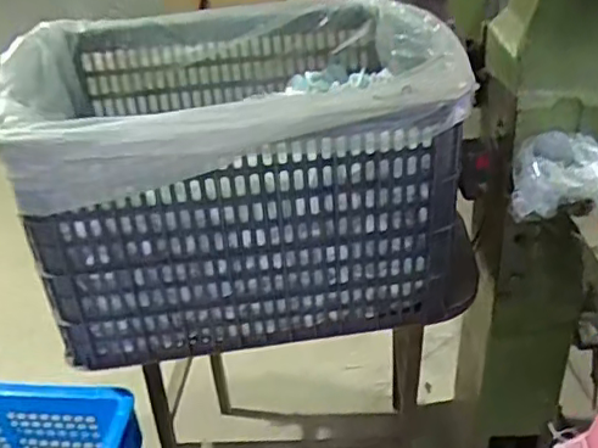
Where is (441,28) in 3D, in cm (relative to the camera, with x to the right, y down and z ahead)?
(21.5, -29.5, 101.8)

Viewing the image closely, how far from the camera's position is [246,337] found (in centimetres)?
110.1

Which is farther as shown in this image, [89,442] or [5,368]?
[5,368]

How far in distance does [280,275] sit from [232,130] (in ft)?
0.937

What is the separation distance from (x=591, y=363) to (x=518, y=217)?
513 mm

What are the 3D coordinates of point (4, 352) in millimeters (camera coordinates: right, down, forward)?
(-890, 389, 2119)

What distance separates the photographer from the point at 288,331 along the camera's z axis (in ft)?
3.632

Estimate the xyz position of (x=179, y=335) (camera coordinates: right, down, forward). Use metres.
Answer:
(-0.186, 0.175, 1.080)

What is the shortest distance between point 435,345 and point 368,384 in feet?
1.098

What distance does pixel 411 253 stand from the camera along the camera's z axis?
1.046m

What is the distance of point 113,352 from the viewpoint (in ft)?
3.565

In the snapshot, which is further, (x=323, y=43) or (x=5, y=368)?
(x=5, y=368)

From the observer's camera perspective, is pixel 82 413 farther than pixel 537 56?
Yes

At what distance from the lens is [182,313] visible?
1043mm

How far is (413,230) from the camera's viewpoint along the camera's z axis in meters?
1.018

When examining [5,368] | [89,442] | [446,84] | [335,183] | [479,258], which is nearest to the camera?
[446,84]

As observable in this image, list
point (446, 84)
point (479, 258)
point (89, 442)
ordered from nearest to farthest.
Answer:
point (446, 84) → point (89, 442) → point (479, 258)

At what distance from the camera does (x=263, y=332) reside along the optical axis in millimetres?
1104

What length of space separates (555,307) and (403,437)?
0.475 metres

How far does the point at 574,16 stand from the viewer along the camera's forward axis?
90.3cm

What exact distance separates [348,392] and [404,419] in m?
0.609

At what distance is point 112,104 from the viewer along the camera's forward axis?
4.251 ft

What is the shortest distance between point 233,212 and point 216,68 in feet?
1.611
